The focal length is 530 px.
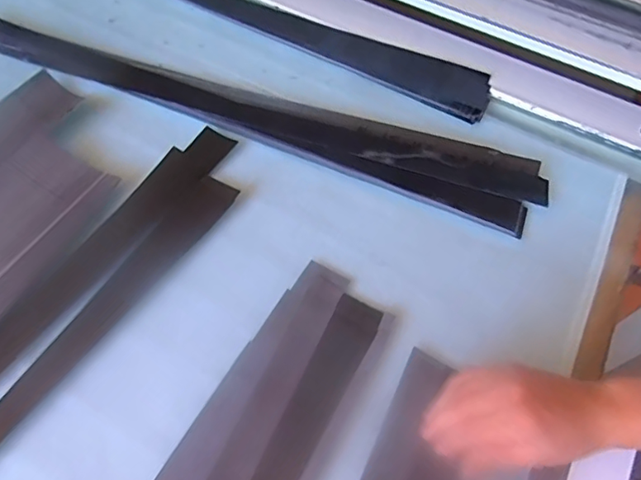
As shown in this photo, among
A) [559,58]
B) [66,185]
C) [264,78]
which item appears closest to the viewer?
[66,185]

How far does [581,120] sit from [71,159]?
2.092 ft

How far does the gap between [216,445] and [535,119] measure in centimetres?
57.0

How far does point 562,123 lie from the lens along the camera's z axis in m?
0.70

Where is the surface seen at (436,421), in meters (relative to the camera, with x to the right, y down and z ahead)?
(0.095, 0.149, 0.427)

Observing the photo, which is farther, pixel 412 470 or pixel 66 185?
pixel 66 185

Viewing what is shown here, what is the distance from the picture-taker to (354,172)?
2.058 feet

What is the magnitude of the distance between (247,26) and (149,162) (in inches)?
10.24

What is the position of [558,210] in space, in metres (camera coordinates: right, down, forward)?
(0.277, -0.034, 0.613)

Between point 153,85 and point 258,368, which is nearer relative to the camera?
point 258,368

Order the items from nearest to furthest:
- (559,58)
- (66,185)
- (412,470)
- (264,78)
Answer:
(412,470), (66,185), (559,58), (264,78)

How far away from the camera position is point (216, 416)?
0.47m

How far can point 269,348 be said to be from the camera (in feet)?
1.64

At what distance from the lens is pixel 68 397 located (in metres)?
0.50

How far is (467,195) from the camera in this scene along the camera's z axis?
24.69 inches

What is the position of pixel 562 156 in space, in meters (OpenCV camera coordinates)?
(0.305, -0.105, 0.669)

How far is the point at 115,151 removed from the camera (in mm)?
658

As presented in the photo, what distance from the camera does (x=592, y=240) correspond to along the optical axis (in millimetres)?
603

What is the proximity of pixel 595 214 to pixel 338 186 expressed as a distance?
1.000 ft

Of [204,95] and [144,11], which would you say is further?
[144,11]

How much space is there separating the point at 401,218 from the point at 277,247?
148mm

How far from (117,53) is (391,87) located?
0.39 meters

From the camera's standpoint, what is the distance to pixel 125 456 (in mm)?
470
